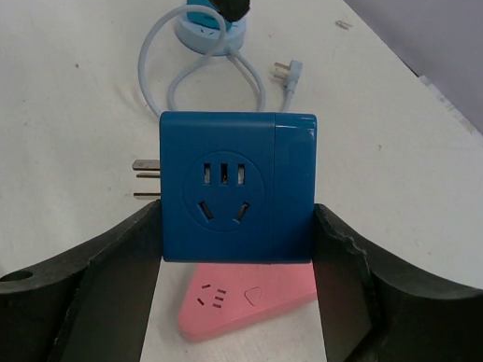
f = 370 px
Can you work out the 3D position of the pink power strip relative to the camera? Please use x right, y up, z backward and give the numbers in millimeters. -20, -107, -310
Relative to the camera, what is the 3D location of the blue plug adapter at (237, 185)? Give three values in millimeters along the axes x right, y up, z backward. -6, -5, -134
